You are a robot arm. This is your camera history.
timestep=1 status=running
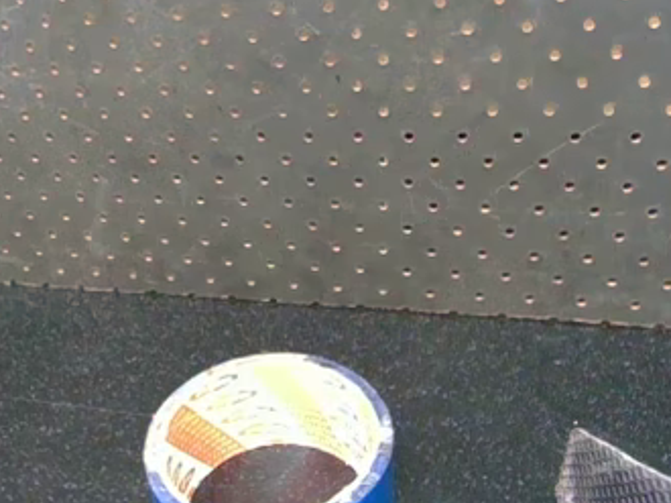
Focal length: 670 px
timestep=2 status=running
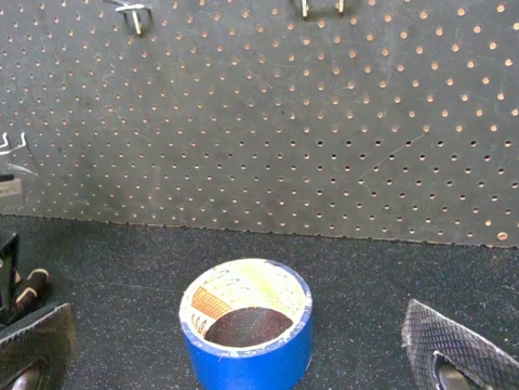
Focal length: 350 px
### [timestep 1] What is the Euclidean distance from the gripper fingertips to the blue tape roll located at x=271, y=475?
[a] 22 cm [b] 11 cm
[a] 22 cm

